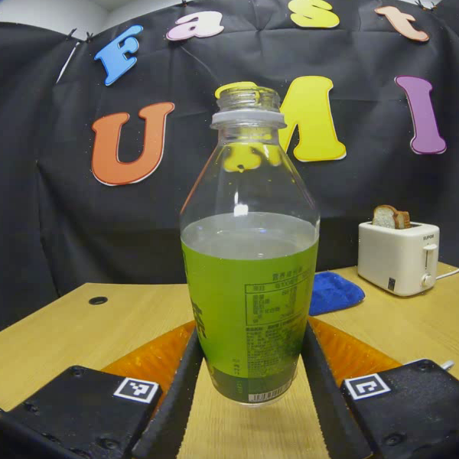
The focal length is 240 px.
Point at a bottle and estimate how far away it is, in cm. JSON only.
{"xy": [249, 214], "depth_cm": 8.7}
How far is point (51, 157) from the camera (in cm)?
61.2
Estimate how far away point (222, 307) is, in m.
0.092
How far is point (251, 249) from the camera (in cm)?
8.5
